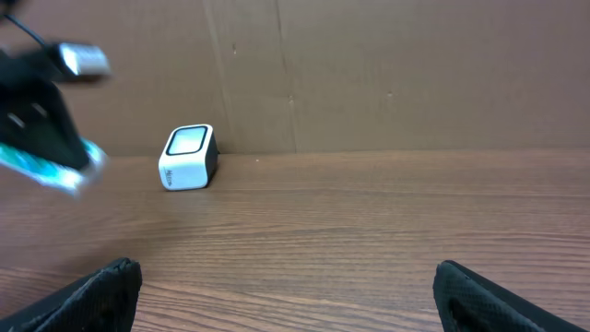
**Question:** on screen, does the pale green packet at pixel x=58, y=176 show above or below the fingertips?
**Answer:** above

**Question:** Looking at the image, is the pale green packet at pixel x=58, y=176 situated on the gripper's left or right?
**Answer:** left

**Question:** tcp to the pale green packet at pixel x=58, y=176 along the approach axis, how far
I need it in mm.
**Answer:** 165

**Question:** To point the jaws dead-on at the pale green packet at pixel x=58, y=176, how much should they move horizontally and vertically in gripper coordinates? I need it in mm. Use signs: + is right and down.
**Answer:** -212, 49

